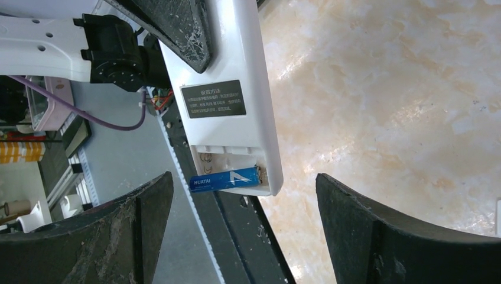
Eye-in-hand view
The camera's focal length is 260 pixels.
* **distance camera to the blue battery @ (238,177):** 14.4 cm
